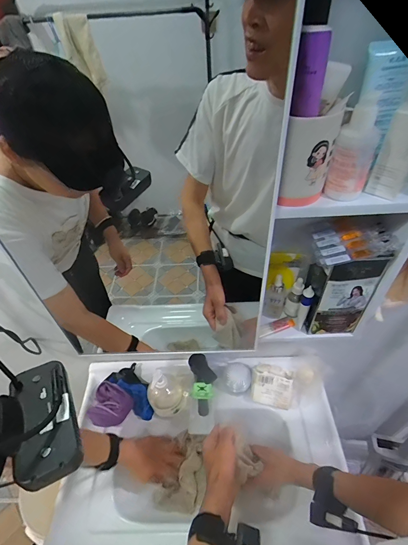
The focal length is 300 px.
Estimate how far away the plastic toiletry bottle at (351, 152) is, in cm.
34.5
